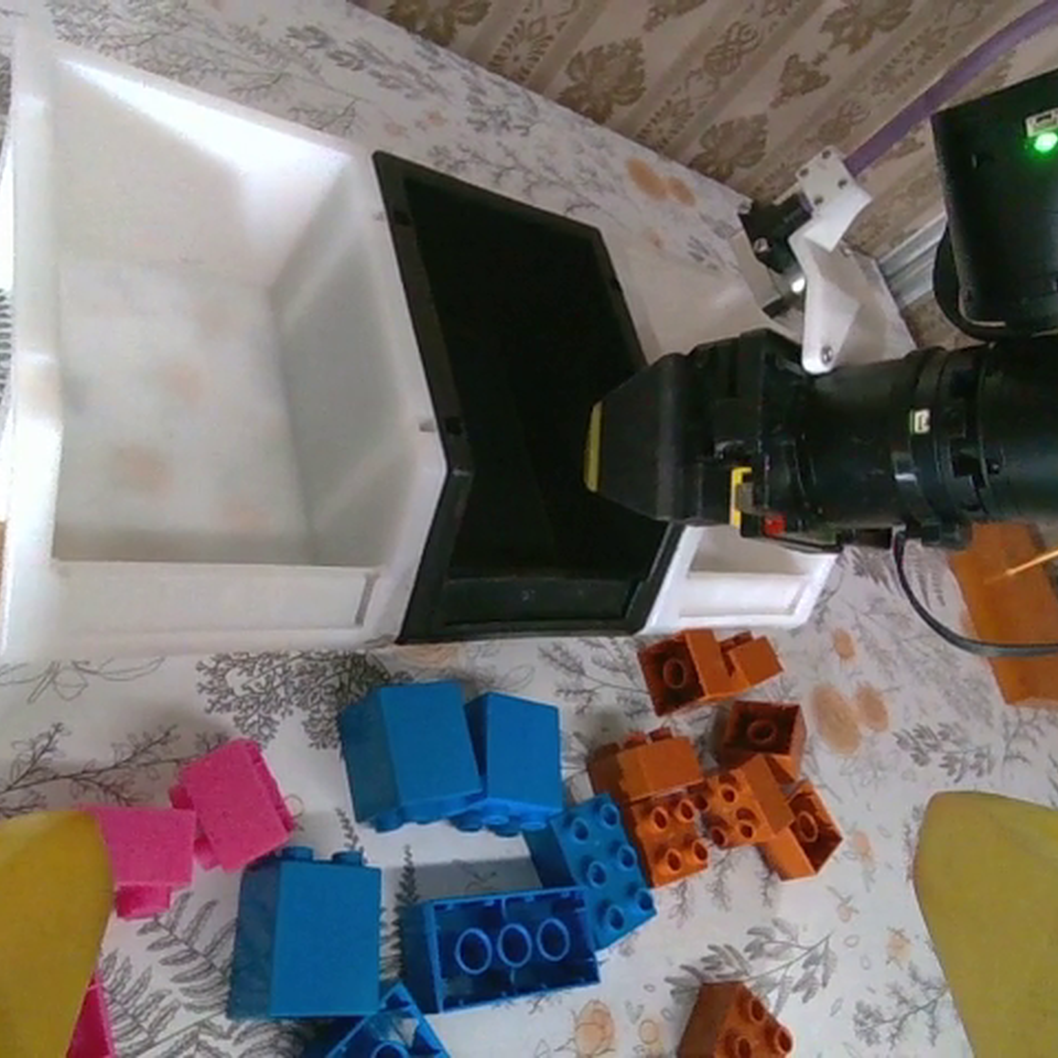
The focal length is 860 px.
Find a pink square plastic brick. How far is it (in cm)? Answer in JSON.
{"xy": [230, 787], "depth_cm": 23.7}
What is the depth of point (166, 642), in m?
0.24
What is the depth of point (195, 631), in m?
0.25
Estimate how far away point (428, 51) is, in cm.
53.7
